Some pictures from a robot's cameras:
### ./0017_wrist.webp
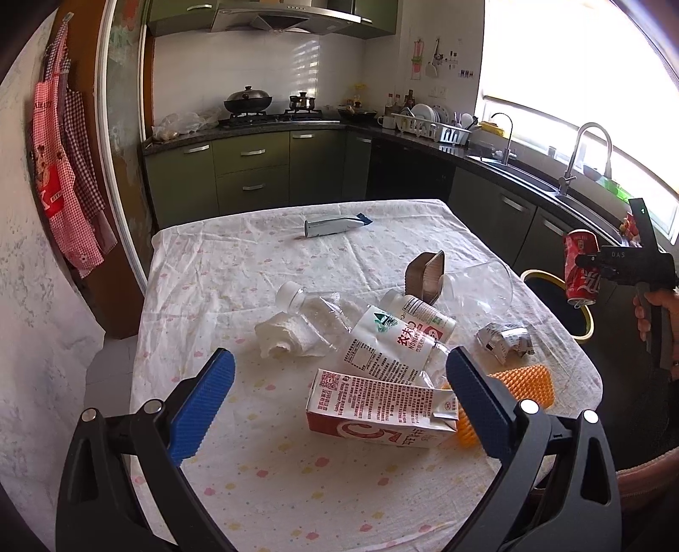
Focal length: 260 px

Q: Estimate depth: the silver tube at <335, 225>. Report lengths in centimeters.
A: 44.4 centimeters
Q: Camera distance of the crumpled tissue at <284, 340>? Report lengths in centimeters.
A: 23.5 centimeters
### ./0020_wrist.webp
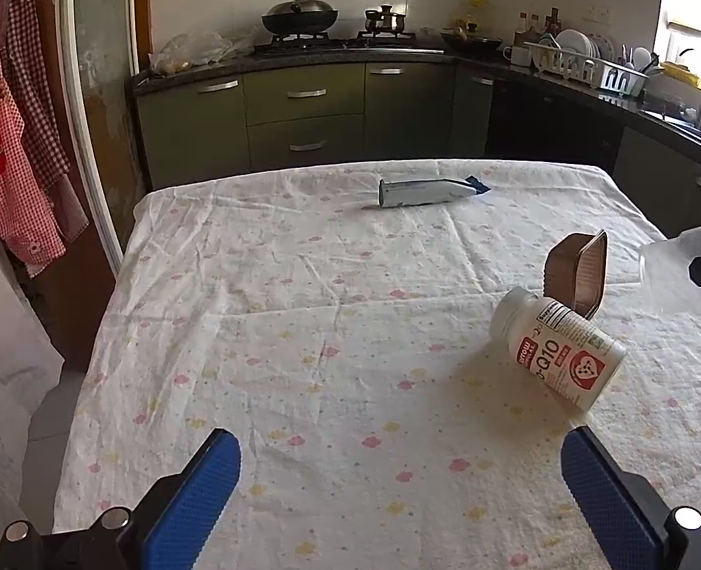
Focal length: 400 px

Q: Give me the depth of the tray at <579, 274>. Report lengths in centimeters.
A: 24.3 centimeters
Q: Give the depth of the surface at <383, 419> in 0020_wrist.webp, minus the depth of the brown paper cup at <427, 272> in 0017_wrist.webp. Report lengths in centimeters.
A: -8.1 centimeters
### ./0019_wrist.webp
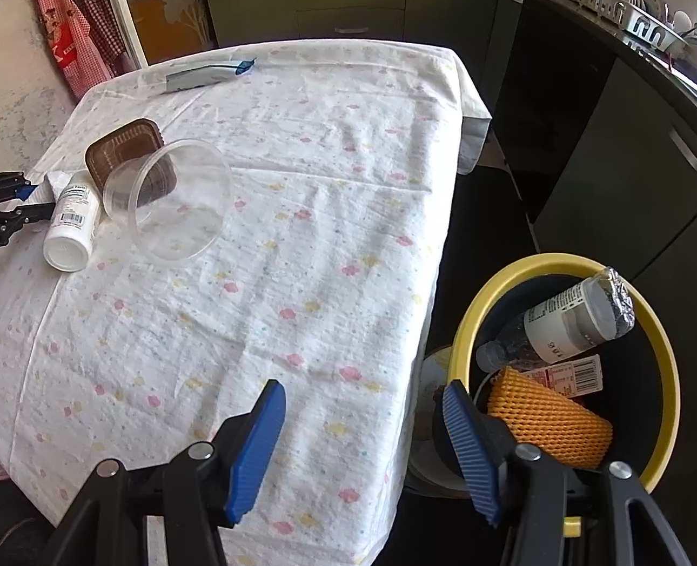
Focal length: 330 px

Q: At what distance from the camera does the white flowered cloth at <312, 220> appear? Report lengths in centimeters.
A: 21.0 centimeters
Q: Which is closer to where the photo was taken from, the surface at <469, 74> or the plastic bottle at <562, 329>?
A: the plastic bottle at <562, 329>
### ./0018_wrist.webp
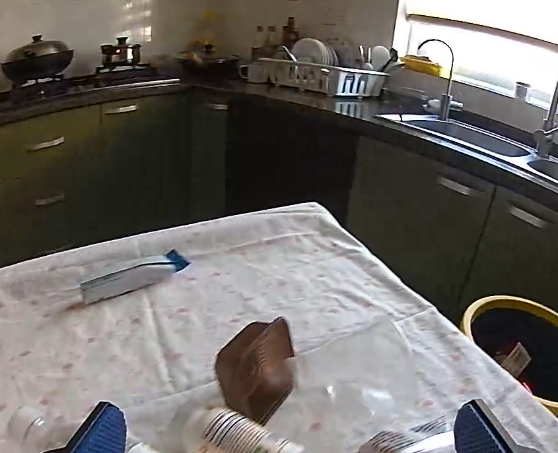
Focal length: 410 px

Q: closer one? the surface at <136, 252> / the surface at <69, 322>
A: the surface at <69, 322>
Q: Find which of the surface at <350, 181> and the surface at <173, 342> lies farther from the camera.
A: the surface at <350, 181>
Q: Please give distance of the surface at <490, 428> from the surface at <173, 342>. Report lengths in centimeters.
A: 31.0 centimeters
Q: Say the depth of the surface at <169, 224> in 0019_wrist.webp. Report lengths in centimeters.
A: 22.0 centimeters
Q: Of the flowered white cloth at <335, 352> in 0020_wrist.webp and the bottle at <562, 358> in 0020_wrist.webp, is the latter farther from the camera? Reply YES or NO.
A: NO
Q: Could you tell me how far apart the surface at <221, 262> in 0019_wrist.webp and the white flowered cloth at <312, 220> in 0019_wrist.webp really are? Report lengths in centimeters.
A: 6.4 centimeters
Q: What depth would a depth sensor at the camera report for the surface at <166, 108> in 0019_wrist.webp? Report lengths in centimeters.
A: 31.9 centimeters
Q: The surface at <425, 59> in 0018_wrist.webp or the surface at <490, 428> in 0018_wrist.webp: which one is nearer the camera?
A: the surface at <490, 428> in 0018_wrist.webp
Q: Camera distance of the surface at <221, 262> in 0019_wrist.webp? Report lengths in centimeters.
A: 19.9 centimeters
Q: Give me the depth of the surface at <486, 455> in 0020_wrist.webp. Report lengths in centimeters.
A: 18.8 centimeters
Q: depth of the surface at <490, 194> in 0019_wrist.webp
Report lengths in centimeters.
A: 112.0 centimeters
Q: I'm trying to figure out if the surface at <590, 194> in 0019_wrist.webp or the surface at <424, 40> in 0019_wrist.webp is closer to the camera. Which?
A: the surface at <590, 194> in 0019_wrist.webp
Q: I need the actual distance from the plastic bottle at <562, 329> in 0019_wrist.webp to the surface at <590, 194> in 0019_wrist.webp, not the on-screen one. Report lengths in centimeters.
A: 63.4 centimeters
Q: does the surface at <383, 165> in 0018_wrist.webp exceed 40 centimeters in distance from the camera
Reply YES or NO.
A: YES
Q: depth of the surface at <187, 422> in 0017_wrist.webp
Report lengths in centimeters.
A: 6.6 centimeters
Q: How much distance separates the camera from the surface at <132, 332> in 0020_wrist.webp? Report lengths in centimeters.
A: 27.1 centimeters
